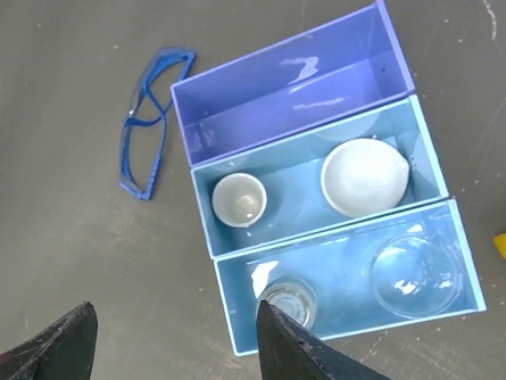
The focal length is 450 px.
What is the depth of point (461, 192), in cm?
35.7
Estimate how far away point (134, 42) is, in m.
0.459
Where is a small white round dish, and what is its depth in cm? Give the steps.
Pixel: (365, 173)
Edge pixels: (321, 178), (408, 178)
Size in the image = 408 - 321 = 87 px
Actual size ~ 6.6 cm
Depth = focal length * actual size / size in the image = 450 * 6.6 / 87 = 34.1 cm
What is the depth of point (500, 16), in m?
0.359
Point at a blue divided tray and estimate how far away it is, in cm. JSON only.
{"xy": [287, 165], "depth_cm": 38.9}
